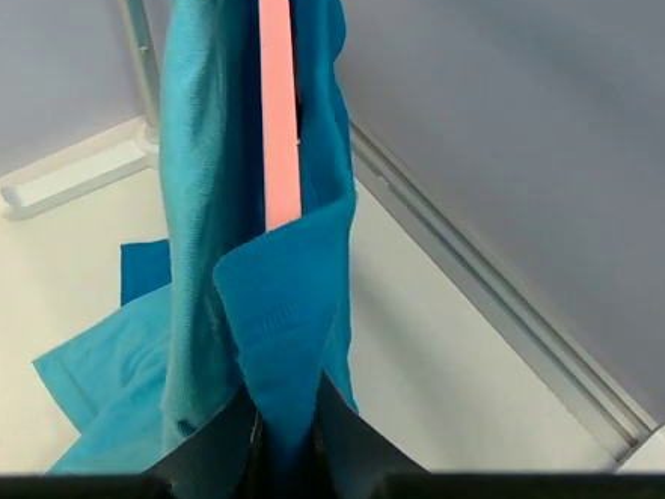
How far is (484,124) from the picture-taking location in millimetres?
569

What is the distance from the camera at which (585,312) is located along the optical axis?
0.568 meters

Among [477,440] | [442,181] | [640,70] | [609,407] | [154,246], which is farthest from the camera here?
[442,181]

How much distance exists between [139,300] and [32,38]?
27.1cm

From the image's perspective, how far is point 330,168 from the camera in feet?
0.487

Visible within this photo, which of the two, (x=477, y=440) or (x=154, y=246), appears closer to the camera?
(x=477, y=440)

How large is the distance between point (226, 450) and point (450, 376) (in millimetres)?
471

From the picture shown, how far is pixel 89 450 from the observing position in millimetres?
443

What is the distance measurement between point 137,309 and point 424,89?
1.170 feet

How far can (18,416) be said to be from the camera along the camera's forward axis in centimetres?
48.5

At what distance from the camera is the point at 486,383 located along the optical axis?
0.533 metres

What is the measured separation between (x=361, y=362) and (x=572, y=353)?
0.206 m

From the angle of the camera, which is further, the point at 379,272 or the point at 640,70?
the point at 379,272

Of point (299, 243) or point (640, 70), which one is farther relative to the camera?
point (640, 70)

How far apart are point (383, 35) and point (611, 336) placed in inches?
14.62

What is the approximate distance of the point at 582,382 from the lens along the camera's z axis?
553 mm

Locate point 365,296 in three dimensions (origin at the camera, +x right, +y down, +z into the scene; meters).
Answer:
(0.032, 0.046, 0.578)

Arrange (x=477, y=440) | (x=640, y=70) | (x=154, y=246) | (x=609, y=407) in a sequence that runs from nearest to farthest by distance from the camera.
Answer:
(x=640, y=70) < (x=477, y=440) < (x=609, y=407) < (x=154, y=246)

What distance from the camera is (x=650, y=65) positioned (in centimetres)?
41.5

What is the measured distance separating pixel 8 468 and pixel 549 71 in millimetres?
545

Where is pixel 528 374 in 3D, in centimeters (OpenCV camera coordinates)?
(17.8, 11.4, 54.1)

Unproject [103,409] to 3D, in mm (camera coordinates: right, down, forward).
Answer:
(-195, 136, 481)

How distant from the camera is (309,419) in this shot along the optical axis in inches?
4.14
